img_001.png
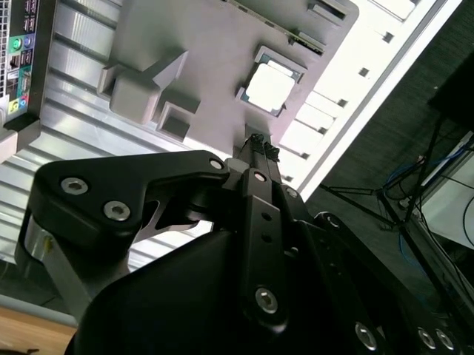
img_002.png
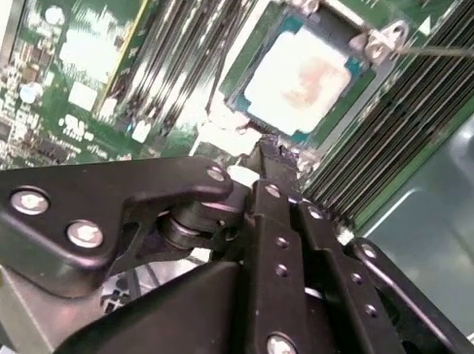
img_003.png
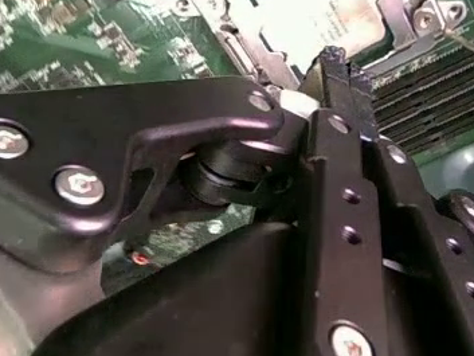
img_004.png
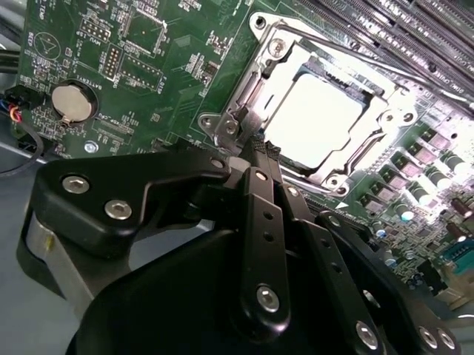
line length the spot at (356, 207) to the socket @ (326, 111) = 7.6 cm
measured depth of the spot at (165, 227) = 10.2 cm
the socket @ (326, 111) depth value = 14.9 cm
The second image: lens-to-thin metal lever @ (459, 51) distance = 19.1 cm
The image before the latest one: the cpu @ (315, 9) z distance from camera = 19.8 cm
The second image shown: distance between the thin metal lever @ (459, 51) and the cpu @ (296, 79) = 8.2 cm
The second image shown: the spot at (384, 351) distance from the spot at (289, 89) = 14.9 cm
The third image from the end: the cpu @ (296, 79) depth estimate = 19.6 cm
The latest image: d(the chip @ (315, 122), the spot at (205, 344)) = 12.3 cm
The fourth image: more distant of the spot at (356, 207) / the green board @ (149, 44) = the spot at (356, 207)
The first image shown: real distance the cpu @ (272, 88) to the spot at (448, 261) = 111.9 cm
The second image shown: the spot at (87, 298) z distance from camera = 7.1 cm
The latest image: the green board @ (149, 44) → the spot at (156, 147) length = 5.5 cm
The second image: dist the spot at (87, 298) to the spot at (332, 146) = 17.5 cm
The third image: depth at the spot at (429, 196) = 11.0 cm
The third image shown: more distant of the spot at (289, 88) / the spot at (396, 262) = the spot at (289, 88)
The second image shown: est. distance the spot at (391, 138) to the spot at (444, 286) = 8.4 cm
